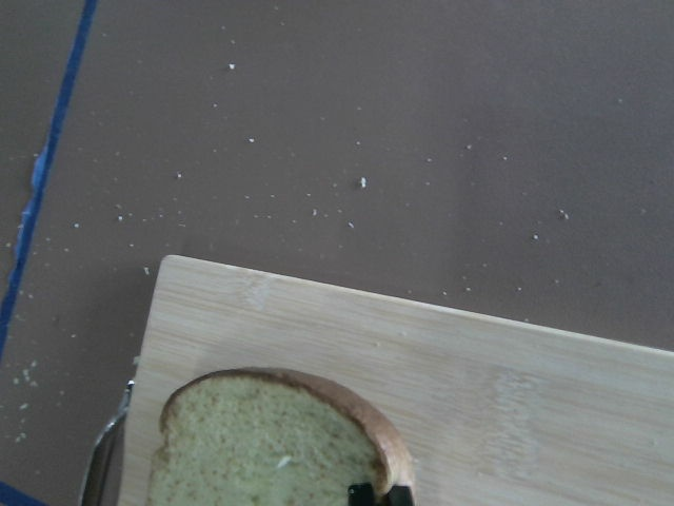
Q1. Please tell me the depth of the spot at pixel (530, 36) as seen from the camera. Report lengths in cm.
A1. 21.1 centimetres

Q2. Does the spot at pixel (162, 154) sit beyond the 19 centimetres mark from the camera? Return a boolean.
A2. true

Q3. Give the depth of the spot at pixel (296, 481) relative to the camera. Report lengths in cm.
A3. 16.7 centimetres

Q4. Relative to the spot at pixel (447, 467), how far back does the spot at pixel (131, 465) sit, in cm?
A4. 3.9 centimetres

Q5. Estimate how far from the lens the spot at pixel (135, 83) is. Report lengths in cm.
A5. 27.4 centimetres

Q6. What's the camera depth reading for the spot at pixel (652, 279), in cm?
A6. 18.4 centimetres

